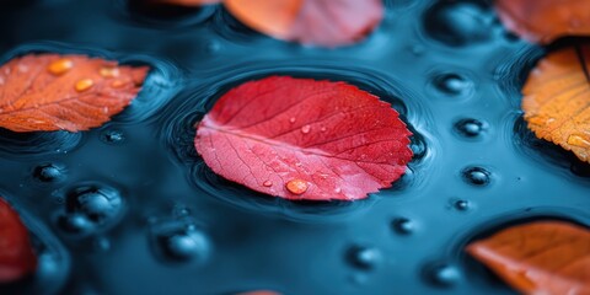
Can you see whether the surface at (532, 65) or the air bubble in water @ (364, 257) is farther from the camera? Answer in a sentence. The surface at (532, 65) is further.
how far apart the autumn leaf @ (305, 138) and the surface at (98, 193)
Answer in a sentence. I'd say 4.3 cm.
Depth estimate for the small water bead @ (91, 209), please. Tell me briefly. Somewhere near 20.2 cm.
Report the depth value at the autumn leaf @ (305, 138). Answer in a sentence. Its depth is about 20.7 cm.
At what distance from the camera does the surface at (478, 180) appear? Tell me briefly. Approximately 20.7 cm.
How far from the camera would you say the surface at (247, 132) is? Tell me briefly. 21.0 cm or so.
